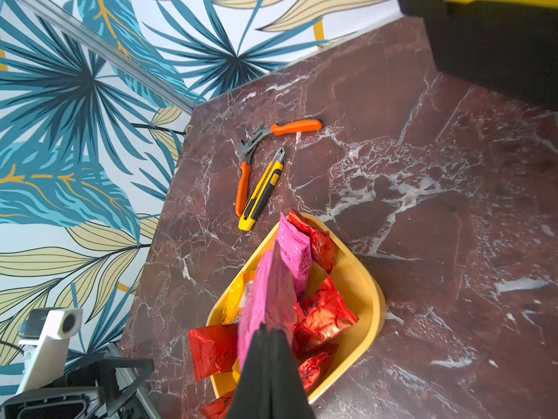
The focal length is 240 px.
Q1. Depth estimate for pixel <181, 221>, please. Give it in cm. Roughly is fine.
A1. About 61 centimeters

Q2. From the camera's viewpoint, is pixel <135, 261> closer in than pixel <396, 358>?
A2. No

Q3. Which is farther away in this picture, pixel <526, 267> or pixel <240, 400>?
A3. Pixel <526, 267>

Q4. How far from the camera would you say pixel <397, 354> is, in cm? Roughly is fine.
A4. About 26 centimeters

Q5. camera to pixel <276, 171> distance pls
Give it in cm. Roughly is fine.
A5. About 43 centimeters

